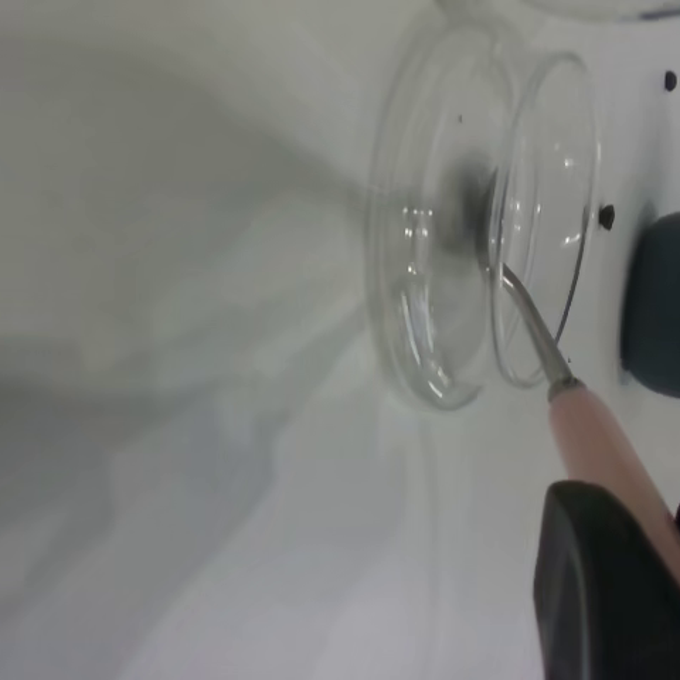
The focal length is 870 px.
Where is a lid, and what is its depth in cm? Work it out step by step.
Location: (473, 187)
Endpoints: (458, 406), (499, 30)
Apparent size = sqrt((499 - 458)**2 + (406 - 30)**2) = 378 px
Real size ~ 10.2 cm
Depth = focal length * real size / apparent size = 870 * 10.2 / 378 = 23.5 cm
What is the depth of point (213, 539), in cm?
15.1
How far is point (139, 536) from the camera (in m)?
0.134
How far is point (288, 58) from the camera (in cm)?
15.0
